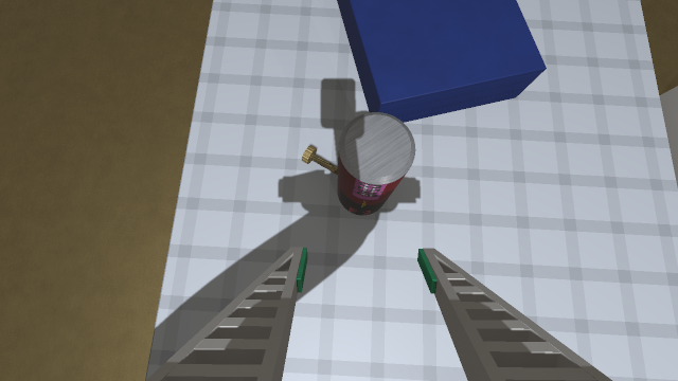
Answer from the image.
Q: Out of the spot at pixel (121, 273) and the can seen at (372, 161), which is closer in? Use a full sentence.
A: Of the spot at pixel (121, 273) and the can seen at (372, 161), the shallower in depth is the can seen at (372, 161).
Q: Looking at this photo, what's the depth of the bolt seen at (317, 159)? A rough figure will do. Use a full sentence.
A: Along the camera's viewing axis, the bolt seen at (317, 159) is 34 centimeters out.
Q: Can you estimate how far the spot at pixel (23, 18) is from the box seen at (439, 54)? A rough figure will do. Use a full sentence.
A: The vector from the box seen at (439, 54) to the spot at pixel (23, 18) has a length of 181 centimeters.
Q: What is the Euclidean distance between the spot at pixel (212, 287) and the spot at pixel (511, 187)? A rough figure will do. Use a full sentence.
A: distance from the spot at pixel (212, 287) to the spot at pixel (511, 187) is roughly 33 centimeters
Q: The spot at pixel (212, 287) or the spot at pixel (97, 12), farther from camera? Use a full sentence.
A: Comparing how far the spot at pixel (212, 287) and the spot at pixel (97, 12) are from the camera, the farther is the spot at pixel (97, 12).
